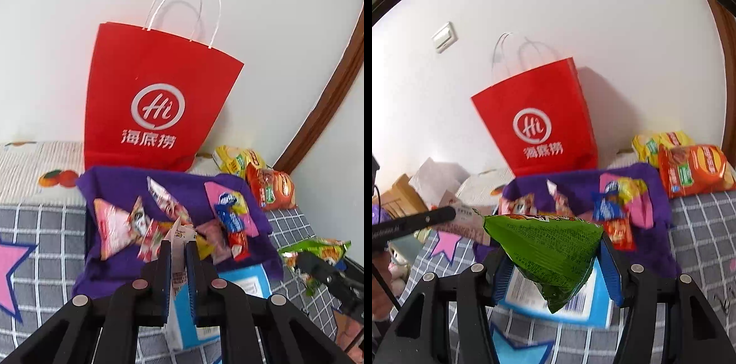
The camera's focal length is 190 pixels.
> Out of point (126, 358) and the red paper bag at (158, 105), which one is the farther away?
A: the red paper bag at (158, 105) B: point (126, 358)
A
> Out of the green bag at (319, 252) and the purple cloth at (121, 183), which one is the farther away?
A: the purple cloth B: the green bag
A
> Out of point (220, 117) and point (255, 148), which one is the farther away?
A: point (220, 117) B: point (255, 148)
B
